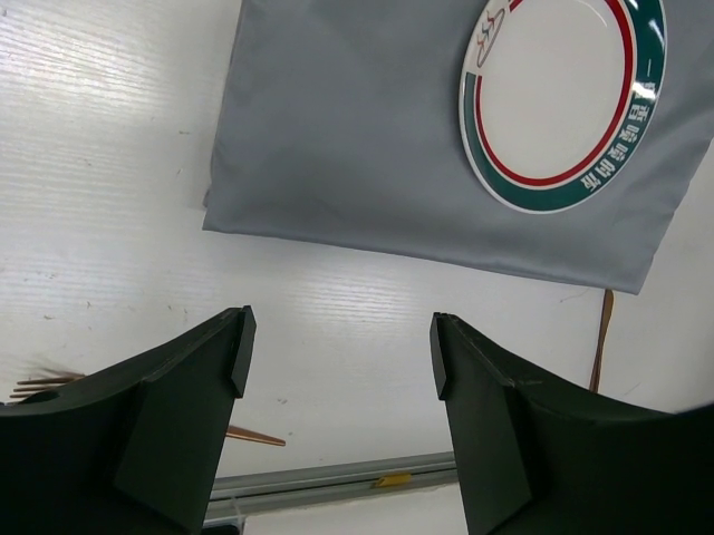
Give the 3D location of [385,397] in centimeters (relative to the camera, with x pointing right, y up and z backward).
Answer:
(2.8, -12.3, -43.0)

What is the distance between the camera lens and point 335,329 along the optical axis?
37.8 cm

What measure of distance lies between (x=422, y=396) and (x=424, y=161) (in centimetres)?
23.9

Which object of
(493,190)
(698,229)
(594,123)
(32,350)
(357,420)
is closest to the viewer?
(32,350)

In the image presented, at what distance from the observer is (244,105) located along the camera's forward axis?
0.914ft

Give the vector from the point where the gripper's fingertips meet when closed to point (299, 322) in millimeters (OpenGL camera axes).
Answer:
(-41, -26, -213)

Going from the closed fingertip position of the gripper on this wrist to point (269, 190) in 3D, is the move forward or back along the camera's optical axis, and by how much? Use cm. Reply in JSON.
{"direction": "forward", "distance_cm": 15.0}

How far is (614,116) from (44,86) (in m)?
0.43

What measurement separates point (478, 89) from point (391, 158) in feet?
0.28

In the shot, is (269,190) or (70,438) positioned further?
(269,190)

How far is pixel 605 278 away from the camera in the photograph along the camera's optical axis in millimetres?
455

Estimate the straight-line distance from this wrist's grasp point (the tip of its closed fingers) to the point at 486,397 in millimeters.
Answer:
67

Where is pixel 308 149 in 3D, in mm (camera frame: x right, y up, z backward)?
(-34, 84, -303)

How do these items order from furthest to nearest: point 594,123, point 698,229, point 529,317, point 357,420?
1. point 698,229
2. point 529,317
3. point 357,420
4. point 594,123

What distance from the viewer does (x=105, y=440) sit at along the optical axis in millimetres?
70

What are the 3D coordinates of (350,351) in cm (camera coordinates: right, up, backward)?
(-0.6, -7.2, -39.4)

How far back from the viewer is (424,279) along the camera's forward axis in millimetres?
391

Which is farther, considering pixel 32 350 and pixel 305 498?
pixel 305 498

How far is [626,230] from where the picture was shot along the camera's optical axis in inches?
17.61

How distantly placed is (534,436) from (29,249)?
0.31m

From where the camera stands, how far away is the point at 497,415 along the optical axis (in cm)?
8.6

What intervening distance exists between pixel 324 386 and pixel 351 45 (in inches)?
10.95

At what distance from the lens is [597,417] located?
0.06 m

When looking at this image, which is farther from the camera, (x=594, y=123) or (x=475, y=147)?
(x=594, y=123)

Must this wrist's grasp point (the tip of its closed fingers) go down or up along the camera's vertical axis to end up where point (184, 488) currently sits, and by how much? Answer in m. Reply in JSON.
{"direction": "down", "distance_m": 0.034}

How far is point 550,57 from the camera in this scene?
1.122 feet
